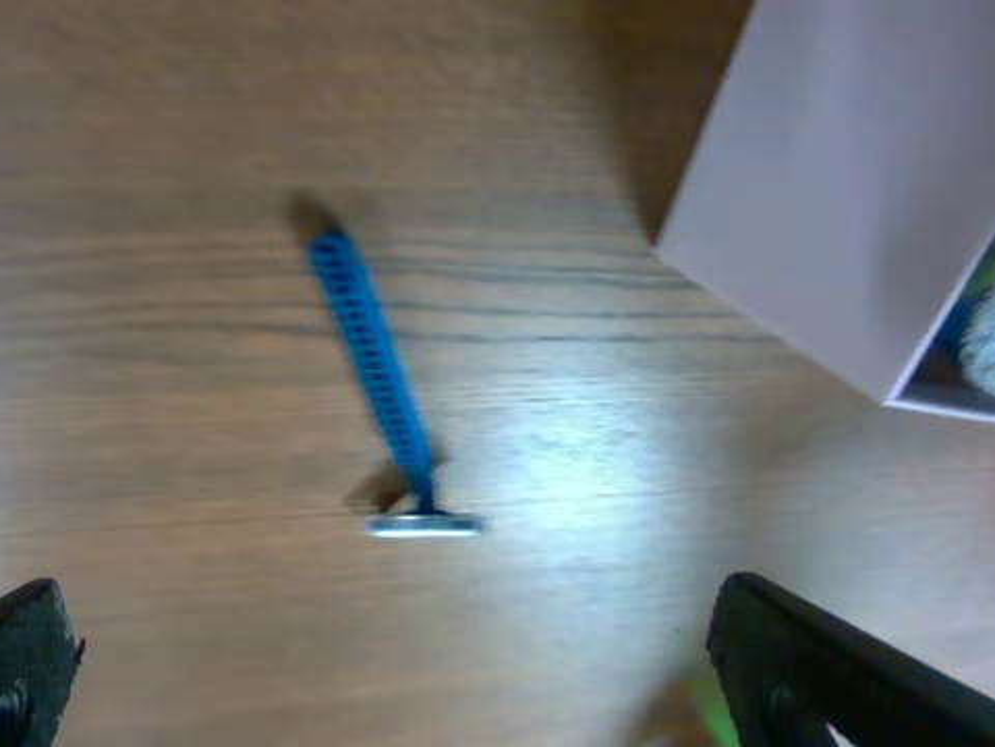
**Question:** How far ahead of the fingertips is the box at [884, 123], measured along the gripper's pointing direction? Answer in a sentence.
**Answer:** The fingertips would draw even with the box at [884, 123] after a forward move of 8.3 centimeters.

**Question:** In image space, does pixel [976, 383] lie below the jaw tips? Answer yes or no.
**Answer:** No.

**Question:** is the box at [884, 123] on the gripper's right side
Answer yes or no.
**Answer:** yes

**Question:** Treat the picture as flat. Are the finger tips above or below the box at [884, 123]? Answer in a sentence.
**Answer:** In the picture, the finger tips are below the box at [884, 123].

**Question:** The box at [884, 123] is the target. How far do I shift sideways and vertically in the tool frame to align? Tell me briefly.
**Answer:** Go 10.5 centimeters to the right and 5.7 centimeters up.

